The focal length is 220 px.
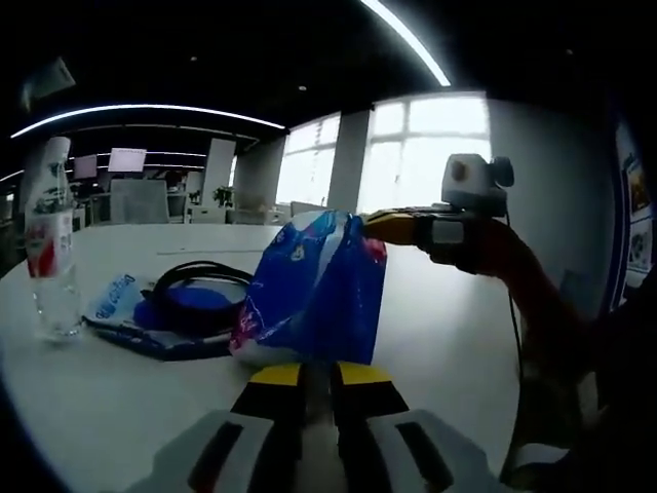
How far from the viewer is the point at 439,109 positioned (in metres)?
1.97

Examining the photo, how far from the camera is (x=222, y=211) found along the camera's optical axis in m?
3.05

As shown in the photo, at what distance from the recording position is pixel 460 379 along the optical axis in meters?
0.15

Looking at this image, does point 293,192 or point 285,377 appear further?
point 293,192

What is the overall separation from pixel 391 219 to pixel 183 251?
0.46m

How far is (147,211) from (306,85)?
10.403 feet

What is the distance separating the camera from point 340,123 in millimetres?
3249

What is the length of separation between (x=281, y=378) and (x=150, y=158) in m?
6.62

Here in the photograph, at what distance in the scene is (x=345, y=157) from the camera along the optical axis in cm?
320.6

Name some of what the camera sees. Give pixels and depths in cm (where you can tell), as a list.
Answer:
- blue plastic bag (313, 289): 12.8 cm
- black cable coil (199, 273)
- white table (441, 318): 28.3 cm
- water bottle (50, 241)
- small blue packet (115, 298)

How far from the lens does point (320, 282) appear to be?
0.428 feet

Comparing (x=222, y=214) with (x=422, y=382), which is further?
(x=222, y=214)

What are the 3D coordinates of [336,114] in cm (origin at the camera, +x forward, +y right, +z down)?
(334.5, 21.6, -267.2)

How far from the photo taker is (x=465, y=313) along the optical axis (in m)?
0.31

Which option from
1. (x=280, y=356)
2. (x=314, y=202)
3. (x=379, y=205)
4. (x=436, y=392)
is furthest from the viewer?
(x=314, y=202)

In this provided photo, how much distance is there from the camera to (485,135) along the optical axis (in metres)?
1.61

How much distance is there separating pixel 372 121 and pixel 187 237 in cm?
323.6

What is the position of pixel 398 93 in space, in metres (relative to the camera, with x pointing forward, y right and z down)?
(2.292, 1.060, -2.366)
